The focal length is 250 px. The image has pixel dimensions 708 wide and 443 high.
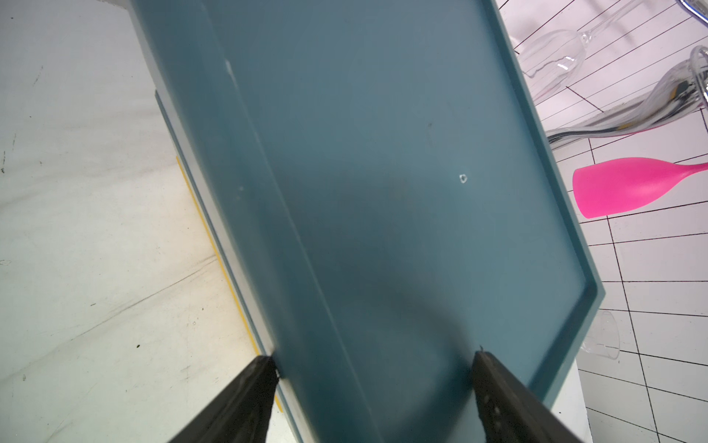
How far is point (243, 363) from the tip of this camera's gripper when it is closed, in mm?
202

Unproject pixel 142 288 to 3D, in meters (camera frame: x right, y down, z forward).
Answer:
(-0.189, 0.054, 0.212)

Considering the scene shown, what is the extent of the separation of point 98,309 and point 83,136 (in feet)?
0.449

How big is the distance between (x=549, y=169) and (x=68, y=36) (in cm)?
39.9

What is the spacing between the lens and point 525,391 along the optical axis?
7.2 centimetres

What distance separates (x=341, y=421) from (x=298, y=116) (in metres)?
0.081

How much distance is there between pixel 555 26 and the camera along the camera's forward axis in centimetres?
34.5

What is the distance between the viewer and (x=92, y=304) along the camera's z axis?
19.6cm

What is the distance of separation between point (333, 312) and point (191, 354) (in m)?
0.226

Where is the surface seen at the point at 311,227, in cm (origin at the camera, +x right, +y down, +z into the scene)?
(-1.5, 0.2, 7.3)

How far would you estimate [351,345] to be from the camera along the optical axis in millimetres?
73

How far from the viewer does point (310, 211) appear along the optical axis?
73 millimetres

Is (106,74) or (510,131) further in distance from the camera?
(106,74)

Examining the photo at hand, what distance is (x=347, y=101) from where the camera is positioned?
0.087 metres

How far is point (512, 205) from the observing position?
131mm

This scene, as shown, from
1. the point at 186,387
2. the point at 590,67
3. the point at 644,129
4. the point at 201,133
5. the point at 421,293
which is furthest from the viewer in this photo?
the point at 590,67

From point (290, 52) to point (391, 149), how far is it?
0.045 metres

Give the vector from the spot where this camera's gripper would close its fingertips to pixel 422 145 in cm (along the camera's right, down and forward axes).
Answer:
(2.5, -8.0, 0.9)

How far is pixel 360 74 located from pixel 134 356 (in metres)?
0.267

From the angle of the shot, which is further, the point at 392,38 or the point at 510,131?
the point at 510,131

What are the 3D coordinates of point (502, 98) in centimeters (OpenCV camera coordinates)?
(8.0, -6.7, 14.3)

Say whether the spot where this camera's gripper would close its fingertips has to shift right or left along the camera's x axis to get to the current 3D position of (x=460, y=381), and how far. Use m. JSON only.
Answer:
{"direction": "right", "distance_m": 0.036}

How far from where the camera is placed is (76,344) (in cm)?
18.8

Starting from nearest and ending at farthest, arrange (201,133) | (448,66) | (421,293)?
(201,133) → (421,293) → (448,66)

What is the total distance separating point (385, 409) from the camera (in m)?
0.074

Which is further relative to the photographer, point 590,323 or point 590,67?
point 590,67

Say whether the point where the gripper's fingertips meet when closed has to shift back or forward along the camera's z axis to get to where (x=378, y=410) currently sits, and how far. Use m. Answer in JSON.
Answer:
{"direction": "back", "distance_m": 0.022}
